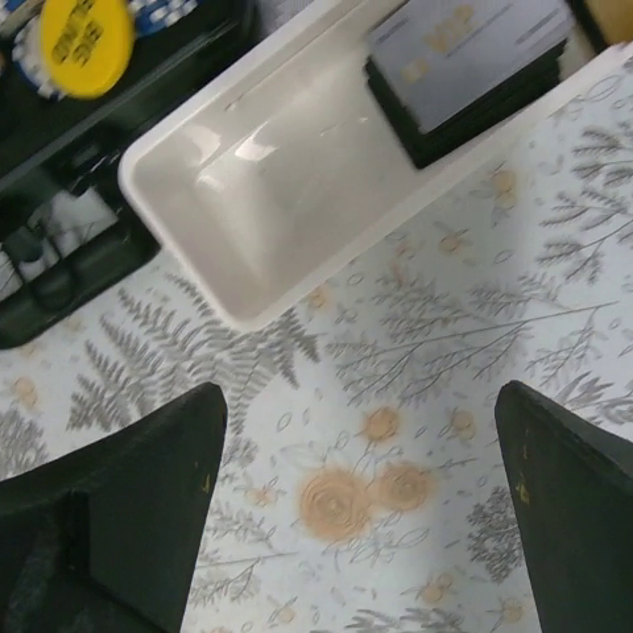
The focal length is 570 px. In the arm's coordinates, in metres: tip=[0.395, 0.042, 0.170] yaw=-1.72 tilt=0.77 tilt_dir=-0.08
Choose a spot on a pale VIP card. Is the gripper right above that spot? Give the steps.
Pale VIP card: at (452, 46)
Where the gripper would land: (385, 323)
Offset right in the image ≈ 0.034 m
Offset up in the image ≈ 0.138 m
Image right, in the arm's axes = (cos(yaw), sin(yaw)) = (cos(-1.72), sin(-1.72)) = (-0.149, -0.989)
Image up, in the arm's axes = (-sin(yaw), cos(yaw)) = (0.989, -0.149)
Move = offset right * image right + offset up * image up = 0.034 * (-0.149, -0.989) + 0.138 * (0.989, -0.149) = (0.131, -0.054) m
Goal = tip + move = (0.395, 0.042) + (0.131, -0.054) = (0.526, -0.012) m
Length of the move = sqrt(0.131^2 + (-0.054)^2) = 0.142 m
Lined up (within 0.02 m)? 0.142 >= 0.02, so no
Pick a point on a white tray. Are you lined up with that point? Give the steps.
White tray: at (269, 178)
Where the gripper would land: (385, 323)
Offset right in the image ≈ -0.060 m
Offset up in the image ≈ 0.077 m
Image right, in the arm's axes = (cos(yaw), sin(yaw)) = (cos(-1.72), sin(-1.72)) = (-0.149, -0.989)
Image up, in the arm's axes = (-sin(yaw), cos(yaw)) = (0.989, -0.149)
Move = offset right * image right + offset up * image up = -0.060 * (-0.149, -0.989) + 0.077 * (0.989, -0.149) = (0.085, 0.048) m
Goal = tip + move = (0.395, 0.042) + (0.085, 0.048) = (0.480, 0.090) m
Length of the move = sqrt(0.085^2 + 0.048^2) = 0.098 m
Lined up (within 0.02 m)? 0.098 >= 0.02, so no
